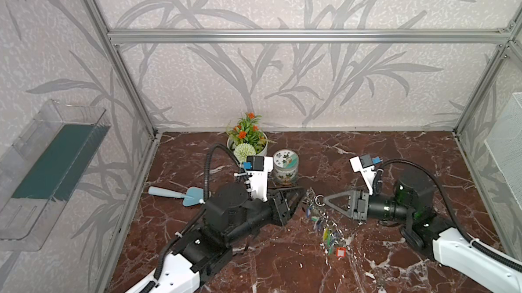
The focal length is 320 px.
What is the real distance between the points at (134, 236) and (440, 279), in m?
0.881
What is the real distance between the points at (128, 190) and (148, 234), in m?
0.241
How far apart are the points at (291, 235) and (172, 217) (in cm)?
37.4
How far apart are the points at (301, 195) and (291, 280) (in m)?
0.308
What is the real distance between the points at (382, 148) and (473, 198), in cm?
34.0
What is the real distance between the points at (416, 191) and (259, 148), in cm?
54.4
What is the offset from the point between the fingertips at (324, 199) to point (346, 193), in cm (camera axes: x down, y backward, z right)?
-1.7, 2.5, 4.6
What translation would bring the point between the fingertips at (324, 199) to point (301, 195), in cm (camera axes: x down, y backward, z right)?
-1.4, 4.4, -5.4
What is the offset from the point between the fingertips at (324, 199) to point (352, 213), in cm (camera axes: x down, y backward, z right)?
2.6, 3.8, 5.8
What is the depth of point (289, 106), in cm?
121.3
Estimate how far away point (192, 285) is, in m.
0.525
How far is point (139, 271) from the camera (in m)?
0.894
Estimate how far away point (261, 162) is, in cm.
65.0
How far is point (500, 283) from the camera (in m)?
0.492
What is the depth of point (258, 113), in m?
1.233
